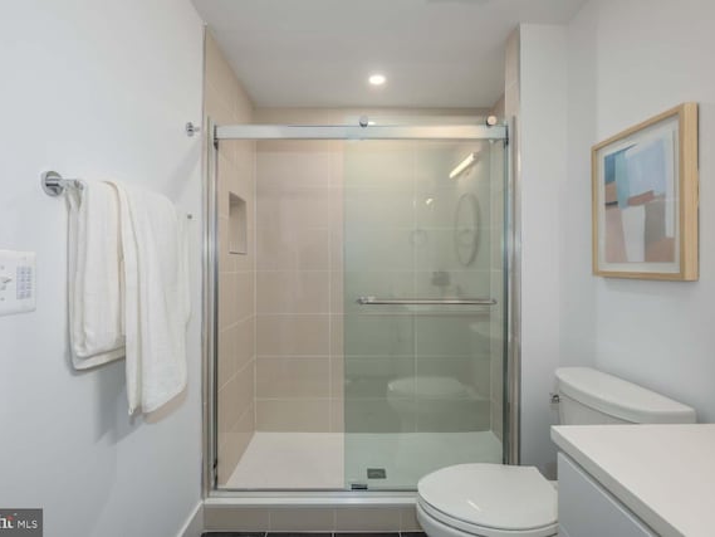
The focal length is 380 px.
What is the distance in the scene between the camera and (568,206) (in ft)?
5.56

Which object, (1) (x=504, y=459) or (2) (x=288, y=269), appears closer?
(1) (x=504, y=459)

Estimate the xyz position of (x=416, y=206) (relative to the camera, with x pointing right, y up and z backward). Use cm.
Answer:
(31, 33, -199)

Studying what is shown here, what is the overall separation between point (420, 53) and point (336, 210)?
3.41 ft

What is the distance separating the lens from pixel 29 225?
0.79 metres

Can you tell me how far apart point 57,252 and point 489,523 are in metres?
1.36

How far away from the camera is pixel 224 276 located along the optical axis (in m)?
1.95

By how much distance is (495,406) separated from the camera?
190 centimetres

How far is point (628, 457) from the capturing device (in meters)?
0.72

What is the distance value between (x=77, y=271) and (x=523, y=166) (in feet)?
5.72

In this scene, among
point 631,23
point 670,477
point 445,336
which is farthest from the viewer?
point 445,336

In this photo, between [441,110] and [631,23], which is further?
[441,110]

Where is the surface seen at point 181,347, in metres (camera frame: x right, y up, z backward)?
(-0.55, -0.25, -1.17)

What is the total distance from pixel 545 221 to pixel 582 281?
0.32m

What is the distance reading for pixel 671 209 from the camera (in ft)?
3.74

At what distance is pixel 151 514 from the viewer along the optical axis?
4.22 ft

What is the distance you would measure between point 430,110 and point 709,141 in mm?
1830

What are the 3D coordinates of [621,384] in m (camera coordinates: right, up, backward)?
(0.91, -0.40, -1.29)

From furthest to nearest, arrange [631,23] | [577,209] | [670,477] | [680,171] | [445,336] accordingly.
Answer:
[445,336] > [577,209] > [631,23] > [680,171] > [670,477]

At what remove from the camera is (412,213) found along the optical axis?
6.51 feet

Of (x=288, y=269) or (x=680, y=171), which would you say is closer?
(x=680, y=171)

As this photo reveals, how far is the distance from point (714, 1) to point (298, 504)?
90.8 inches

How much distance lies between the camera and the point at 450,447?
1.96 meters
